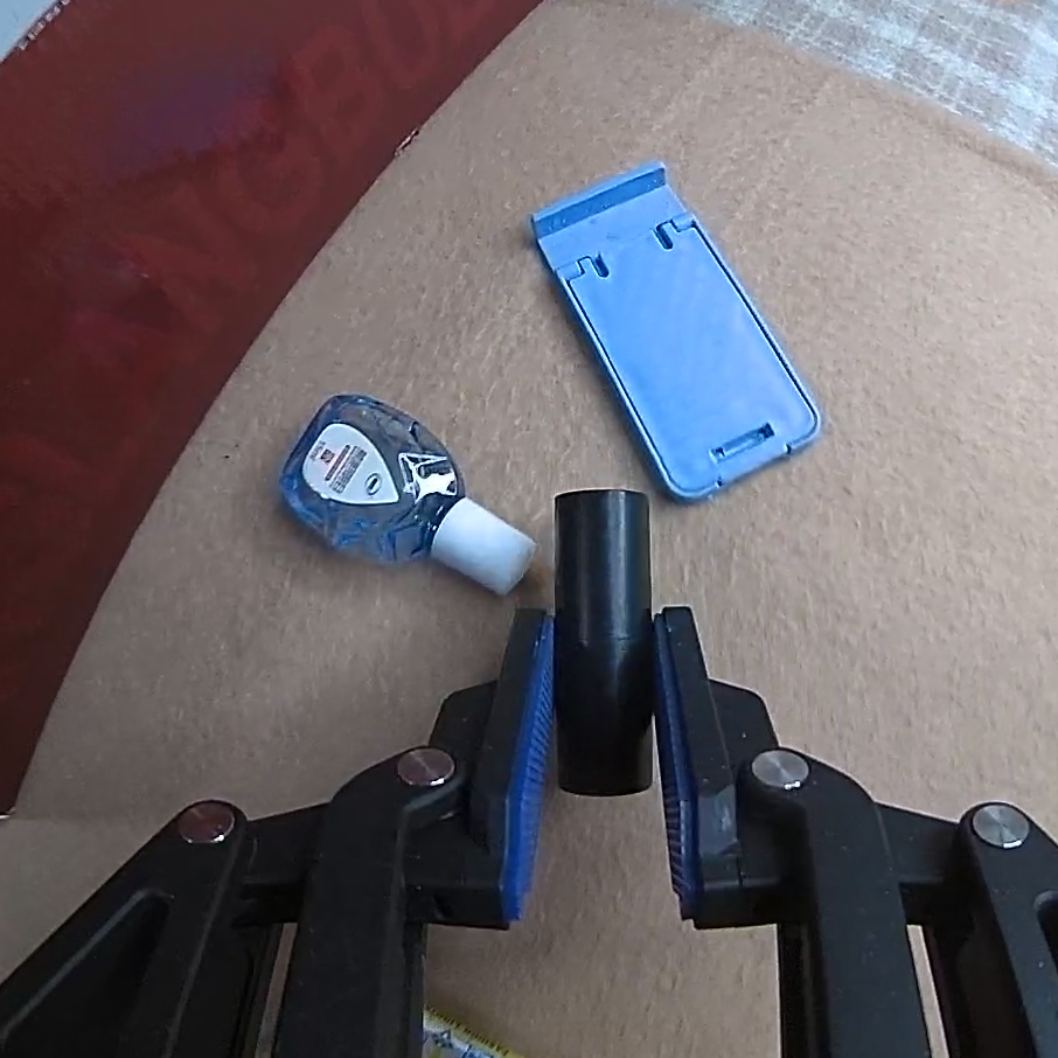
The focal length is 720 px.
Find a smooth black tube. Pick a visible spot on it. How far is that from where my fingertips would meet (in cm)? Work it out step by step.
Where the fingertips would meet: at (607, 641), depth: about 12.9 cm
Smooth black tube: at (600, 626), depth: about 11.1 cm
Ahead = object depth - fingertip depth = 11.1 - 12.9 = -1.8 cm
Right of the fingertips: about -0.1 cm
Down from the fingertips: about -0.8 cm
Total distance = sqrt(ahead^2 + right^2 + down^2) = sqrt((-1.8)^2 + (-0.1)^2 + (-0.8)^2) = 2.0 cm
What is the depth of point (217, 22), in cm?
11.2
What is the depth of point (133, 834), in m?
0.131
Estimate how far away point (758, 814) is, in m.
0.072
